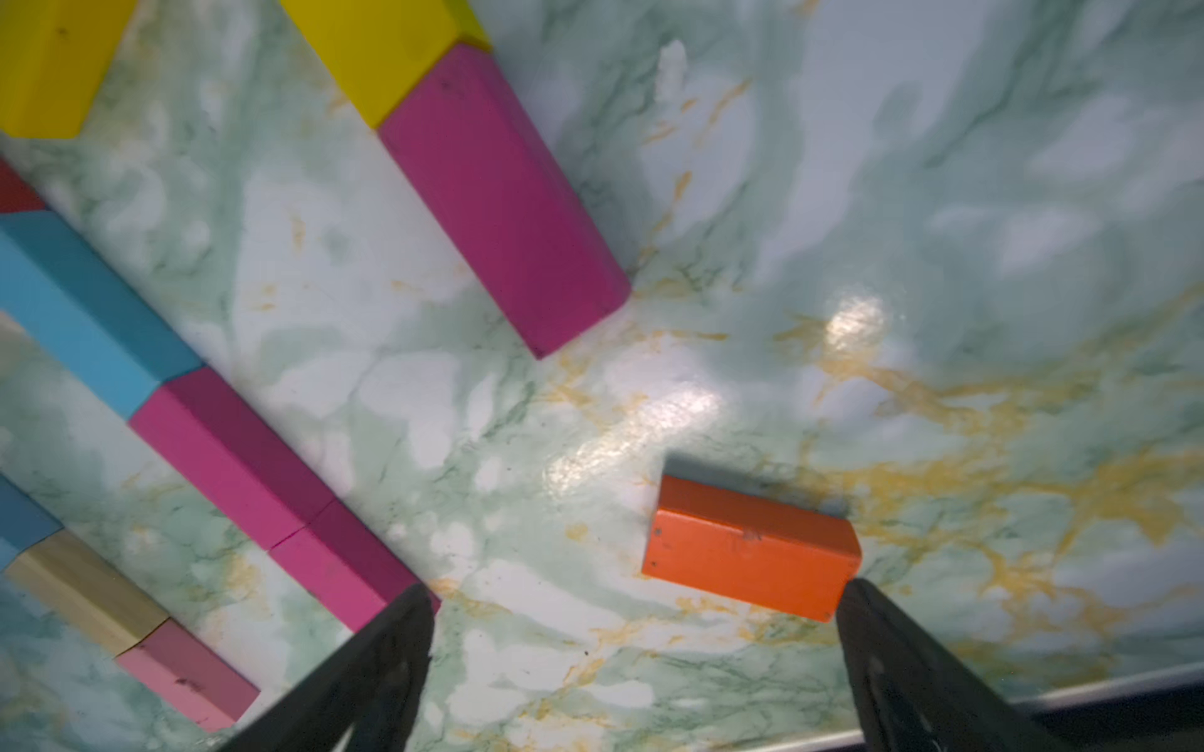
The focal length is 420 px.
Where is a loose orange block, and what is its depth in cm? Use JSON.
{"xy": [749, 557], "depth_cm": 12.5}
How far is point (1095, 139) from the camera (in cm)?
8.9
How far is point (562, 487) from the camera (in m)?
0.144
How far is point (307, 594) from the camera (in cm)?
19.0
